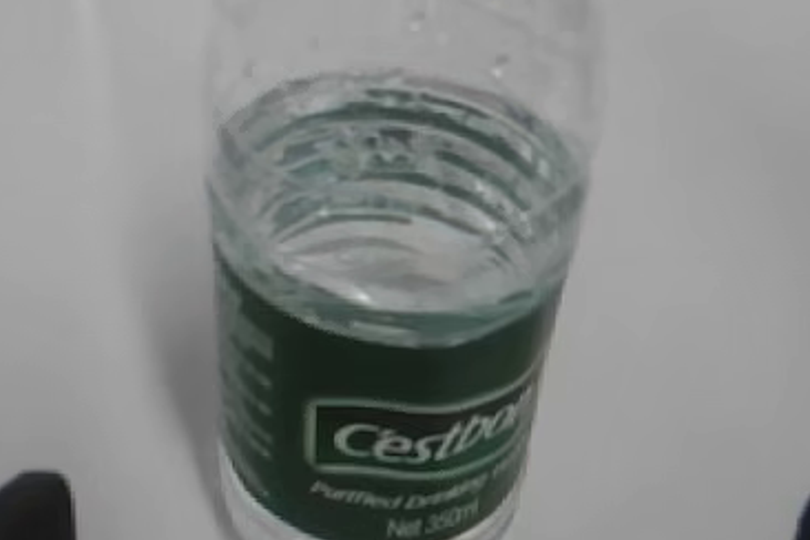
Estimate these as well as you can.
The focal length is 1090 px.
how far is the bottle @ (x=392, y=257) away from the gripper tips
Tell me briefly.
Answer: About 4.4cm straight-line.
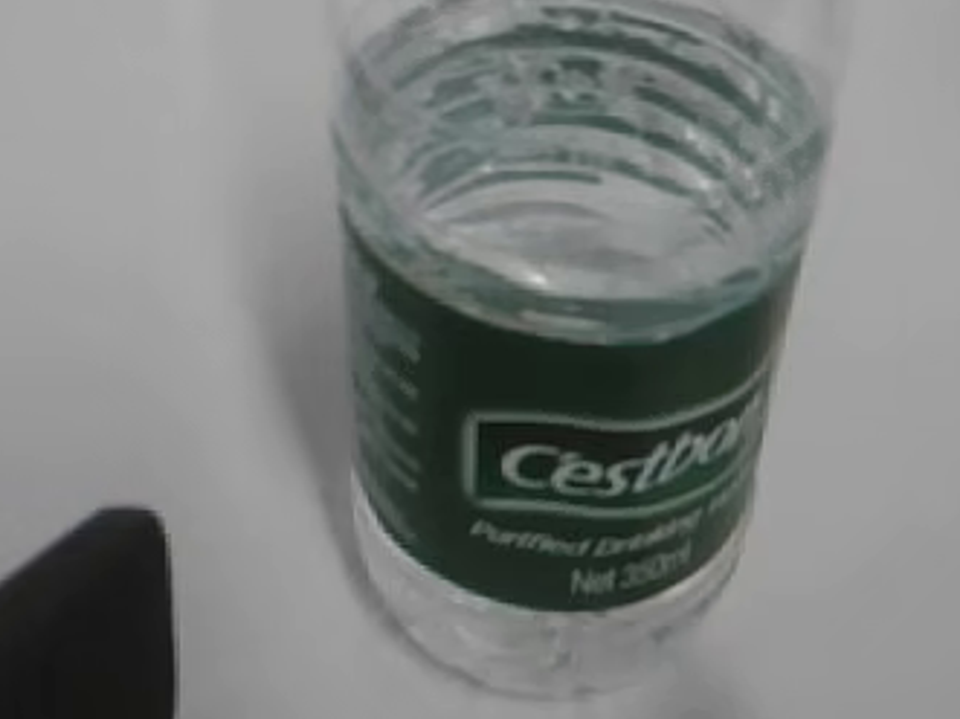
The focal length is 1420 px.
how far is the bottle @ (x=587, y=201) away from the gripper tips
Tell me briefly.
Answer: About 4.7cm straight-line.
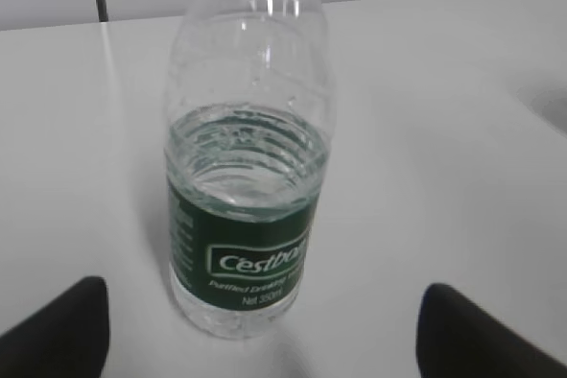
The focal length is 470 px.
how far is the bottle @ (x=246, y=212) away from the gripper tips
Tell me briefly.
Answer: About 3.7cm straight-line.
